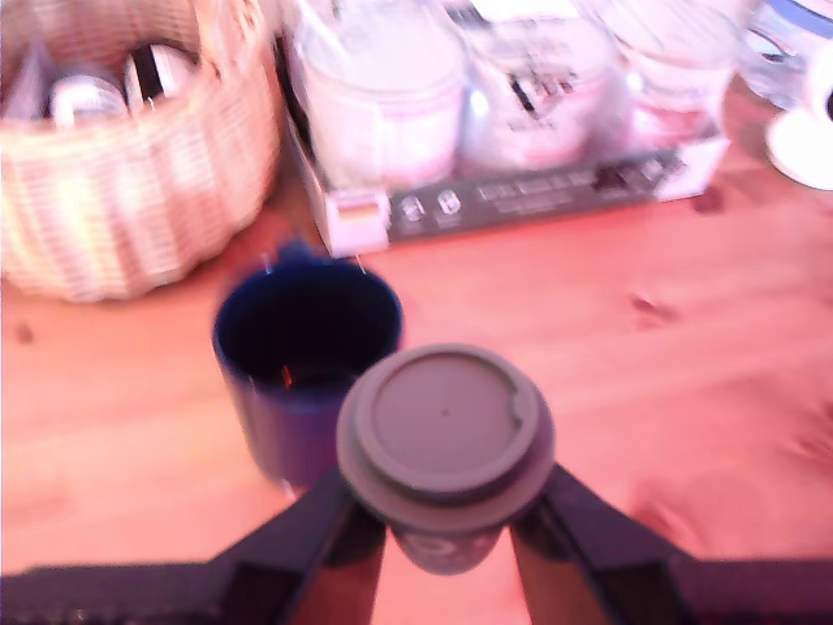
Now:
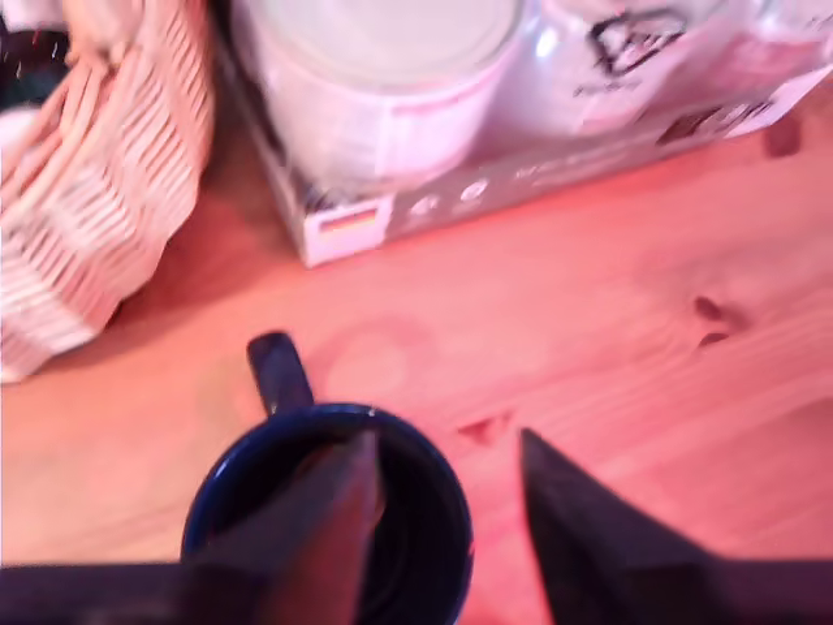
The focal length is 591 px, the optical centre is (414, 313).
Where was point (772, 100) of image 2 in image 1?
[686, 167]
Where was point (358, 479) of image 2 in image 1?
on the gripper
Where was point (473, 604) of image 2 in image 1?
hidden
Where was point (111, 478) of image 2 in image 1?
[170, 372]
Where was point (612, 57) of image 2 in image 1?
[532, 103]
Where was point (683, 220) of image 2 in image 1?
[624, 249]
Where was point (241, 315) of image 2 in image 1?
hidden
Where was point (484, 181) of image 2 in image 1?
[456, 195]
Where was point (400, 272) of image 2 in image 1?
[398, 266]
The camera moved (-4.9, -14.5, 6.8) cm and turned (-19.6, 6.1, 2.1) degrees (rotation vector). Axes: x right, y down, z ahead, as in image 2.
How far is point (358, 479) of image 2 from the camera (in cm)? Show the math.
In image 1: it moves with the camera, so can't triangulate
Depth ≈ 11.8 cm
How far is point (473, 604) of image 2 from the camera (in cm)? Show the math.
In image 1: hidden, so can't triangulate
Depth ≈ 25.7 cm
